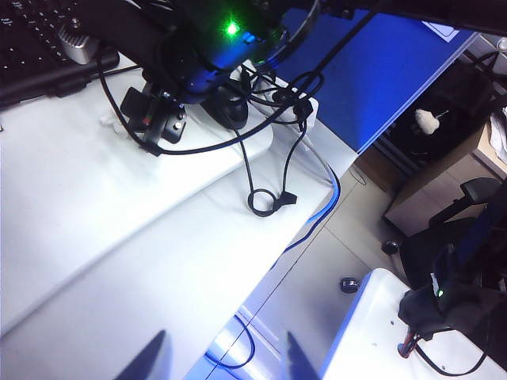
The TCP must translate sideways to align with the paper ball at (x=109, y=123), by 17.0 cm left.
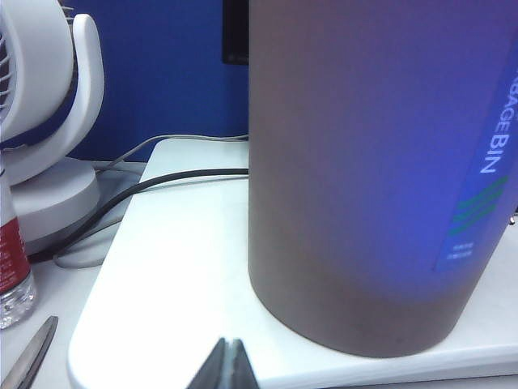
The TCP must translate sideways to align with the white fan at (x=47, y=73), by 19.0 cm left.
